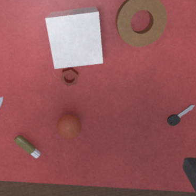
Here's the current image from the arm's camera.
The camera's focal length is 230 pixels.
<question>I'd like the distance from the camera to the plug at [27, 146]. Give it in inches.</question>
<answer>roughly 16.0 inches</answer>
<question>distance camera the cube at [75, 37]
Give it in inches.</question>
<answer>roughly 10.8 inches</answer>
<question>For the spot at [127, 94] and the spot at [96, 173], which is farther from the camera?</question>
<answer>the spot at [96, 173]</answer>
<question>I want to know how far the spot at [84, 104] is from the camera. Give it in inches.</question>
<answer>roughly 15.4 inches</answer>
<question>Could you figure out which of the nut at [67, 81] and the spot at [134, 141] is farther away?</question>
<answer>the spot at [134, 141]</answer>
